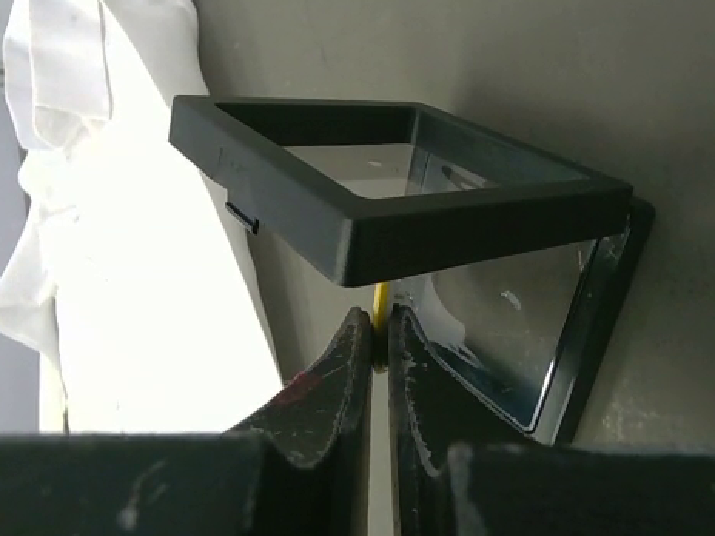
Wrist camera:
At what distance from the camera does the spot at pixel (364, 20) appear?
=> 7.8 in.
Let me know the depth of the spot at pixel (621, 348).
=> 5.3 in.
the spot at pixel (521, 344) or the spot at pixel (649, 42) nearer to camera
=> The spot at pixel (649, 42).
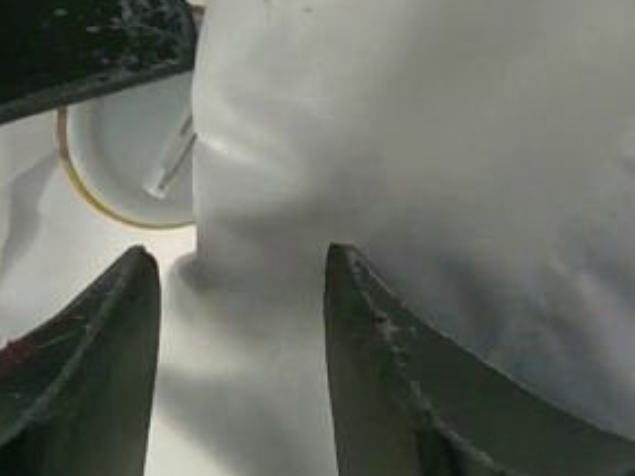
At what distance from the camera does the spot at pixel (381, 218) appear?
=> 5.3 in.
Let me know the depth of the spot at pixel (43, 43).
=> 5.2 in.
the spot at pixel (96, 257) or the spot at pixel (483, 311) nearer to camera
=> The spot at pixel (483, 311).
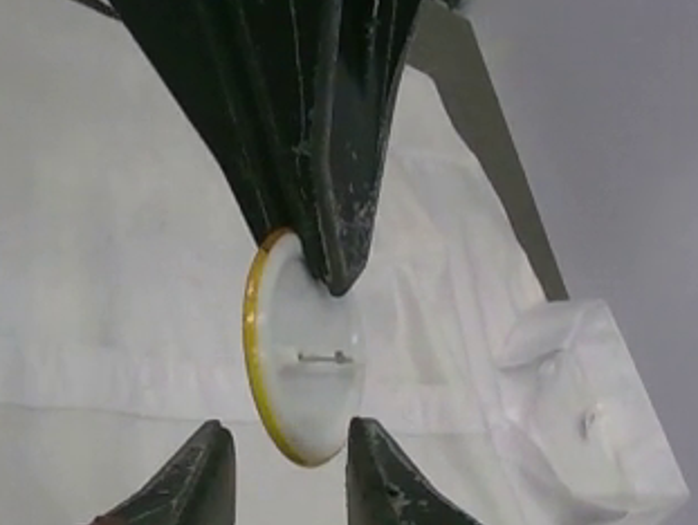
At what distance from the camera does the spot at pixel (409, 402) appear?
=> 19.7 in.
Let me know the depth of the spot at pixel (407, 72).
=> 26.9 in.
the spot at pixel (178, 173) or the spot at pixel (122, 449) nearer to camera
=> The spot at pixel (122, 449).
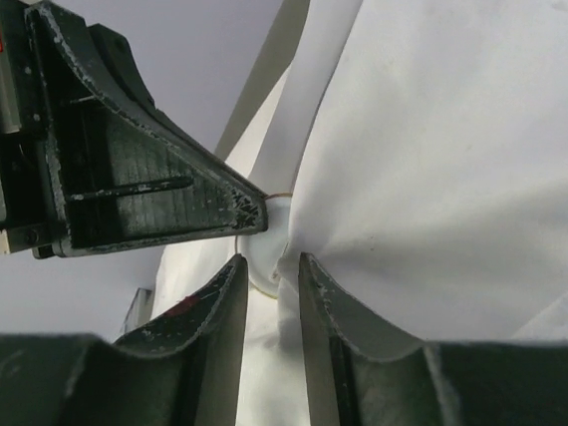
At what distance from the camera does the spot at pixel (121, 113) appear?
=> 5.8 in.
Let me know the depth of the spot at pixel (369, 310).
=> 3.7 in.
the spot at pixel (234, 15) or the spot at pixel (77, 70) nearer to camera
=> The spot at pixel (77, 70).
